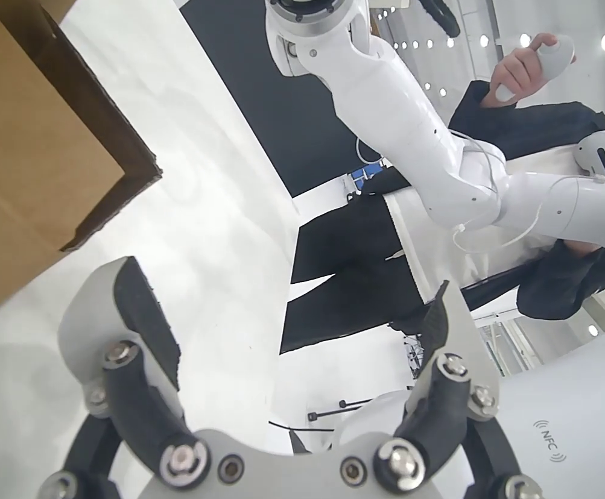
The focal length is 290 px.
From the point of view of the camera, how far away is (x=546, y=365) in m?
0.33

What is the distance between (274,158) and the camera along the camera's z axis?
1149 mm

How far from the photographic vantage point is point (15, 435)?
0.12 metres

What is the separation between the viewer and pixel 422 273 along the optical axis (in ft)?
2.10

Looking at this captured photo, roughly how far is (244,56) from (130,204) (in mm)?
938

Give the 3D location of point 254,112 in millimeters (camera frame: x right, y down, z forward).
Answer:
(-171, -490, 1053)

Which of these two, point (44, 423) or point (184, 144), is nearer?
point (44, 423)

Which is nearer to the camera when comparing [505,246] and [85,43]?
[85,43]

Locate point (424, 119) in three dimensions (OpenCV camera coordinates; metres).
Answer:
(0.140, -0.149, 0.340)

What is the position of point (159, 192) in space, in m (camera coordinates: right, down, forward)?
(-0.137, -0.055, 0.272)

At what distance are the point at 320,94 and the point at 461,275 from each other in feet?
2.49

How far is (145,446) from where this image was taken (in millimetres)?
57

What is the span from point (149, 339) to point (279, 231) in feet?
1.41

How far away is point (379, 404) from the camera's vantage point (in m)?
0.37

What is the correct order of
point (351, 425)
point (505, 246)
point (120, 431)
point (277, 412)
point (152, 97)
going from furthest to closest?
point (277, 412)
point (505, 246)
point (351, 425)
point (152, 97)
point (120, 431)

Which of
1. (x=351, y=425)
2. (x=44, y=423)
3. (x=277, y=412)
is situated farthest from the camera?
(x=277, y=412)

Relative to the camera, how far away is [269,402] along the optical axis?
297 millimetres

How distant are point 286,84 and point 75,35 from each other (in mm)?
856

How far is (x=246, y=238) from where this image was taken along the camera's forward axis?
15.40 inches

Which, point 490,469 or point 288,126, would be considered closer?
point 490,469

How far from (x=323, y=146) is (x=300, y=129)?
0.10 metres

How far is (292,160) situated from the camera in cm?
115.2

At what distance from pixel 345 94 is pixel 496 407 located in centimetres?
32.2
